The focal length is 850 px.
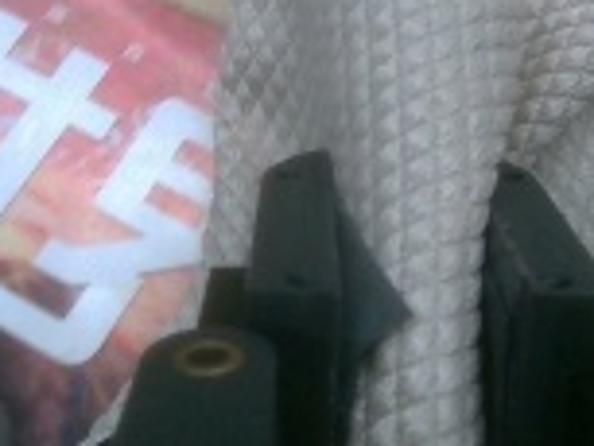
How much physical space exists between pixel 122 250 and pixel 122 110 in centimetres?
2.1

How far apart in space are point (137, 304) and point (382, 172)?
0.046m

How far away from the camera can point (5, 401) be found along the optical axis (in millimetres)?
109

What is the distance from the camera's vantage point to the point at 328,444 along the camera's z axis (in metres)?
0.073

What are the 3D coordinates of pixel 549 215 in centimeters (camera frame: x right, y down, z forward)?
(2.4, -0.1, 8.0)

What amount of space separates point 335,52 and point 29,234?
54 mm

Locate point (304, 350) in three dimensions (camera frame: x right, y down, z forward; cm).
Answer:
(0.1, 1.0, 7.0)

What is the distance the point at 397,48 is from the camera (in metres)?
0.083

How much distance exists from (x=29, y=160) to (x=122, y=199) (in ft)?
0.050

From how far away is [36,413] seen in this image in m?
0.108

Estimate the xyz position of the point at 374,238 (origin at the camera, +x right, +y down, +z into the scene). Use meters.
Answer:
(0.007, 0.001, 0.080)

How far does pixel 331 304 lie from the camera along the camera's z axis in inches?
2.72

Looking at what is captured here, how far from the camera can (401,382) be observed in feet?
0.246

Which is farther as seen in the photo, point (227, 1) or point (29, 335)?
point (227, 1)

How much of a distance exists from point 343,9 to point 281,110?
1.6cm

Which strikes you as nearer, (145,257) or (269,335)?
(269,335)

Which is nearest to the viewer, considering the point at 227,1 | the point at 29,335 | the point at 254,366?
the point at 254,366

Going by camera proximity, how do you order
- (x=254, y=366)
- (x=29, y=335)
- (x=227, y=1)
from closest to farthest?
(x=254, y=366) < (x=29, y=335) < (x=227, y=1)

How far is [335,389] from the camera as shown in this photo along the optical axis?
0.238 ft

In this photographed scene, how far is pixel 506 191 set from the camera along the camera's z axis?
0.274ft

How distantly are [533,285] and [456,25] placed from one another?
0.029m

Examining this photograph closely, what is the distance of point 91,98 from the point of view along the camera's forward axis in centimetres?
12.3
